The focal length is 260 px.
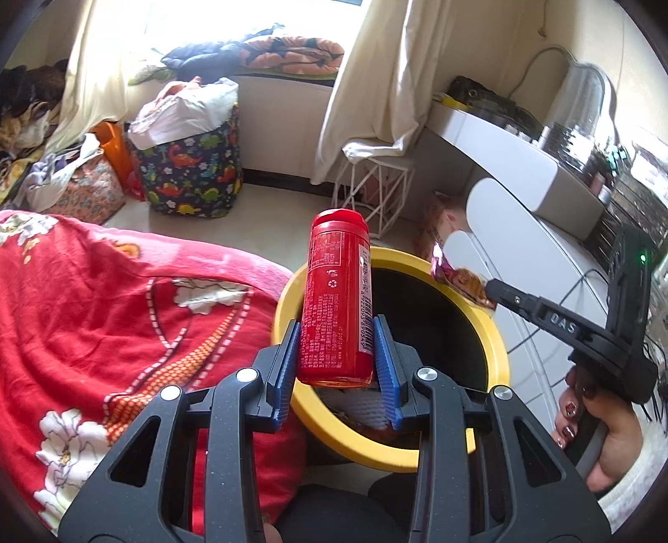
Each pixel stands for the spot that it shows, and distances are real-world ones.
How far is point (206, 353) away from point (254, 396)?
0.155 m

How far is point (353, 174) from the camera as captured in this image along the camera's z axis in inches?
43.50

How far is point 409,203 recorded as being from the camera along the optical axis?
1398mm

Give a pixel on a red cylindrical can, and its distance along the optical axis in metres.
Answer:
(337, 299), 0.112 metres

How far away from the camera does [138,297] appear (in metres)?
0.205

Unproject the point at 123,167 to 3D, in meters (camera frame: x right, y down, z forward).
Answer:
(-1.220, -0.568, 1.031)

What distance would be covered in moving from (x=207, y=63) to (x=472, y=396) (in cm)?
147.6

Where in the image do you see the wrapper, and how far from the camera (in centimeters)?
[459, 278], 21.0 centimeters

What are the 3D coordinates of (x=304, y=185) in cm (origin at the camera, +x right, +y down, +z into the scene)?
(-17.0, -46.5, 143.8)

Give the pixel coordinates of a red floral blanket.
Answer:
(105, 326)

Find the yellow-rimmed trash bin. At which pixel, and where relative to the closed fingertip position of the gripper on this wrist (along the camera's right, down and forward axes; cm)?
(499, 347), offset (20.4, 6.6, 12.7)

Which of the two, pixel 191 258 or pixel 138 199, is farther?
pixel 138 199

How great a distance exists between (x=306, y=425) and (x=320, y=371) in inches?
4.14

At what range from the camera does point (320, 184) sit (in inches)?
55.93

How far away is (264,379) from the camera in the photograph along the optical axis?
3.15 inches

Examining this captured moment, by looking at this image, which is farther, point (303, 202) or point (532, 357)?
point (303, 202)

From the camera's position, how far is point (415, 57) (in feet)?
2.504

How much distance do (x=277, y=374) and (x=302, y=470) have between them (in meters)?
0.195

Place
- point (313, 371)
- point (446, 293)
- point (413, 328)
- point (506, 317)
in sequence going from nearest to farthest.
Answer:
point (313, 371)
point (446, 293)
point (413, 328)
point (506, 317)

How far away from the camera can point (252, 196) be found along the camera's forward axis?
1.333 metres

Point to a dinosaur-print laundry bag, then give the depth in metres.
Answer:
(192, 171), 0.898 metres

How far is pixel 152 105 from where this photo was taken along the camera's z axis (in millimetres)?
717
